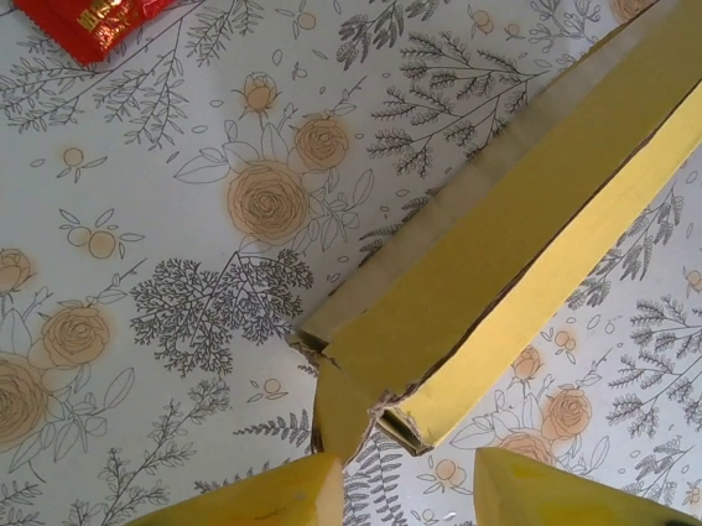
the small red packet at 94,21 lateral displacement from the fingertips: 139 mm to the left
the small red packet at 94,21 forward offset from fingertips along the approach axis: 176 mm
